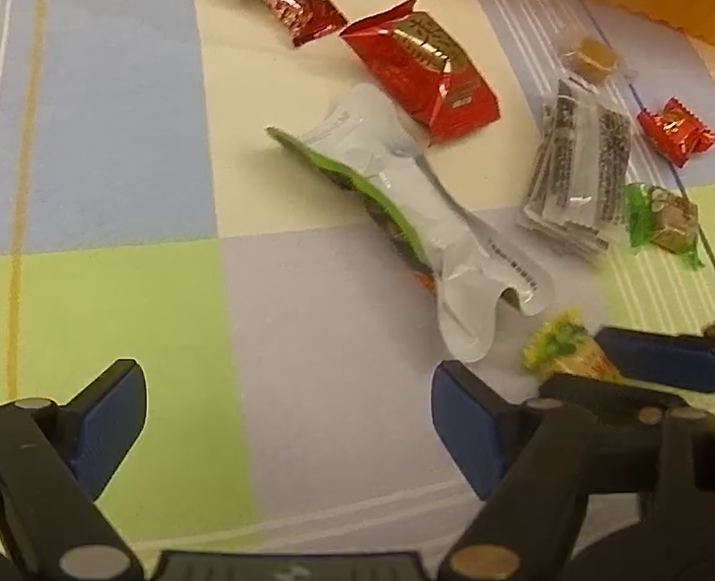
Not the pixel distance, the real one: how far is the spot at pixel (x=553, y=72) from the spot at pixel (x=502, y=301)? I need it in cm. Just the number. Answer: 13.8
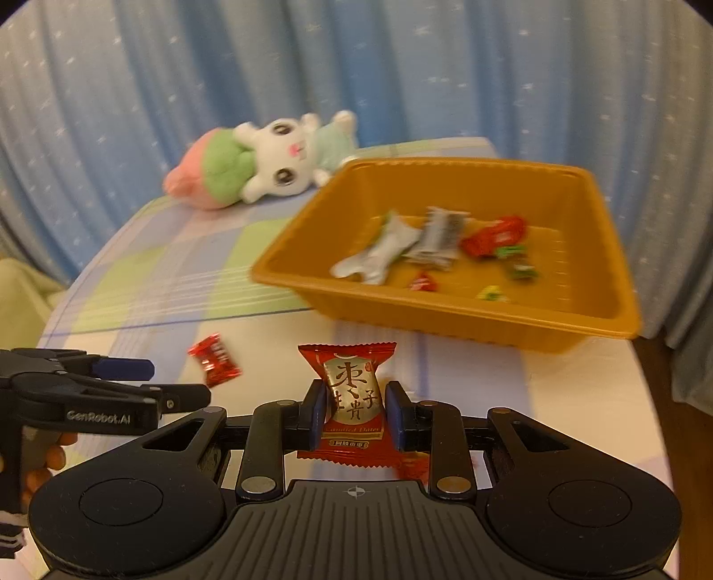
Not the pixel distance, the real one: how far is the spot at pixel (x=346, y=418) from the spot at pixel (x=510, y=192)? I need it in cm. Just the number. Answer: 28.9
